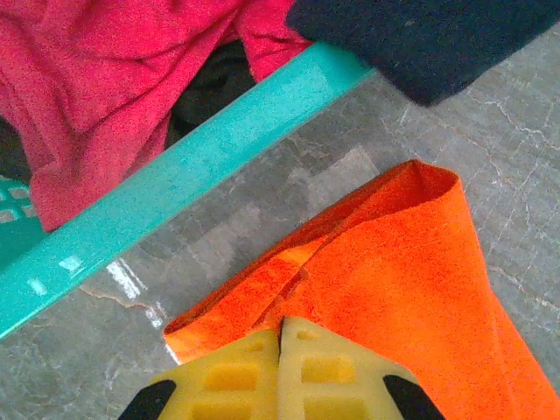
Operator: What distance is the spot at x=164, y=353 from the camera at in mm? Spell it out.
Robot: One hundred eighty-eight millimetres
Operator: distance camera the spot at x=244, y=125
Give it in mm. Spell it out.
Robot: Seventy-seven millimetres
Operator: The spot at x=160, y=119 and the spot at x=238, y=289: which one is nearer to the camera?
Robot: The spot at x=160, y=119
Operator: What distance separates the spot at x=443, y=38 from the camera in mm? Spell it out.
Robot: Sixty-three millimetres
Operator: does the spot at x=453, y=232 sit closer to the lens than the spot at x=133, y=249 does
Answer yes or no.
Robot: Yes
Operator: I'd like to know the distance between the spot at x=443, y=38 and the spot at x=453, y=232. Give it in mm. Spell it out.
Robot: One hundred sixteen millimetres
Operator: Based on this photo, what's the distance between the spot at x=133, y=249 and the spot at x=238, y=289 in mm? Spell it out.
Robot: Sixty-three millimetres
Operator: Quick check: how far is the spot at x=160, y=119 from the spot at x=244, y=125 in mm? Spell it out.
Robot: Eighty millimetres
